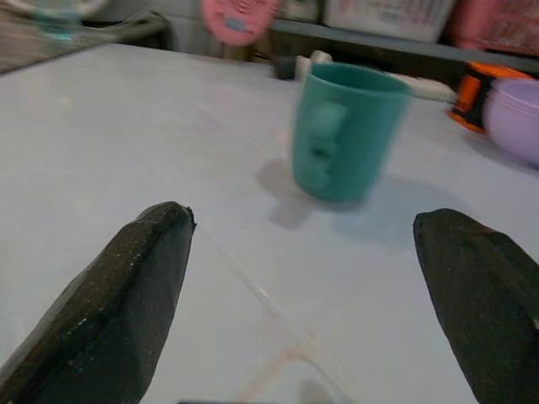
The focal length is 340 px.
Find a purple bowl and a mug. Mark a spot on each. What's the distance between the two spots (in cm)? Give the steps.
Purple bowl: pixel (514, 118), depth ~ 40.1 cm
Mug: pixel (345, 131), depth ~ 23.0 cm
Gap across the image ~ 24.2 cm
Depth gap = 40.1 - 23.0 = 17.1 cm
Total distance = sqrt(gap across the image**2 + depth gap**2) = sqrt(24.2**2 + 17.1**2) = 29.6 cm
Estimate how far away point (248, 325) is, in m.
0.173
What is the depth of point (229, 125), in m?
0.393
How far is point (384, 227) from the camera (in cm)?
26.2
